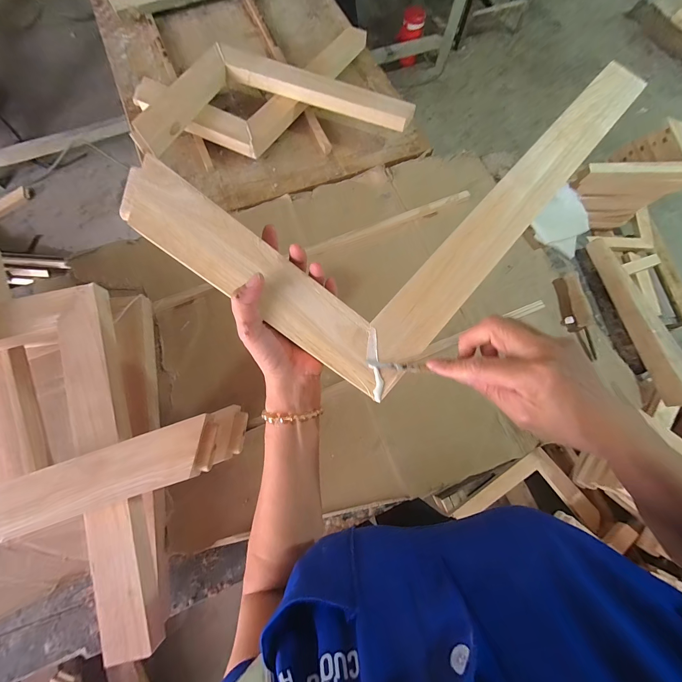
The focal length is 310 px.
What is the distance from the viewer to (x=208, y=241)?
27.7cm

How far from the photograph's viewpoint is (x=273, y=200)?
60.1cm

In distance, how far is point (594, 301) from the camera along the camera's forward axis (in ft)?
1.853

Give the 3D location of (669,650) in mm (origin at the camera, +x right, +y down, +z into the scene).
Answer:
(163, 153, 151)

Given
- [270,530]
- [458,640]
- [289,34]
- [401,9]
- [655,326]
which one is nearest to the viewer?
[458,640]

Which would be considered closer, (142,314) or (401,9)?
(142,314)

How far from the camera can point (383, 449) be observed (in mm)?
477

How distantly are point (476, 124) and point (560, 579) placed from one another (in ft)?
6.782

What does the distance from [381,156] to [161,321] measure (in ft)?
1.845

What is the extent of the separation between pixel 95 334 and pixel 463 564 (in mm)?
493

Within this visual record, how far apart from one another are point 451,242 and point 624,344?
1.582ft

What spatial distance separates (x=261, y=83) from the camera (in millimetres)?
640

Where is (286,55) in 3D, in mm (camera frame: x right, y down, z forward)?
(-130, -686, 734)

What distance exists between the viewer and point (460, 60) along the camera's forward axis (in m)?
1.830

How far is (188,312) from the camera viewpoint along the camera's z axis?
530mm

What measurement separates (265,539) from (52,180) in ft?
6.906

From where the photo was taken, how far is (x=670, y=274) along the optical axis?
124.8 cm

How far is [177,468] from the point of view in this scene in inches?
13.54

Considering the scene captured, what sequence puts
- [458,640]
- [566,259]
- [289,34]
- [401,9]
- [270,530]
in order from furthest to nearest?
[401,9]
[289,34]
[566,259]
[270,530]
[458,640]

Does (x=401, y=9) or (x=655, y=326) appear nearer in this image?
(x=655, y=326)

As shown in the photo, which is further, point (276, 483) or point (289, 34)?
point (289, 34)

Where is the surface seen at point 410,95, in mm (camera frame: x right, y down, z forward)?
(389, -1378, 1716)
